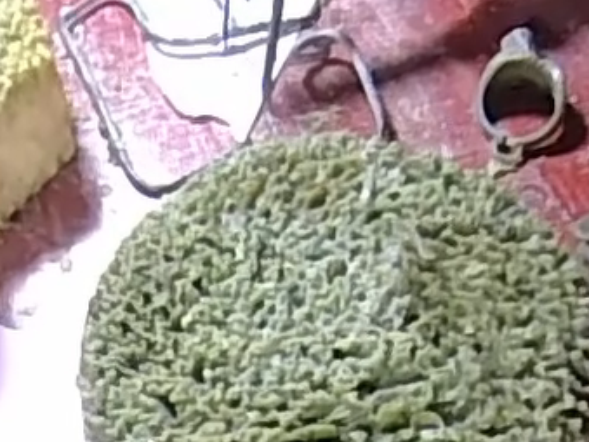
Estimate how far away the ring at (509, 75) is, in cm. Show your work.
Edges: (515, 27), (515, 170)
True size ≈ 3.9 cm
Size in the image = 170 − 27 = 143 px
Focal length ≈ 1020 px
Distance from the camera = focal length × true size / size in the image = 1020 × 3.9 / 143 = 27.8 cm
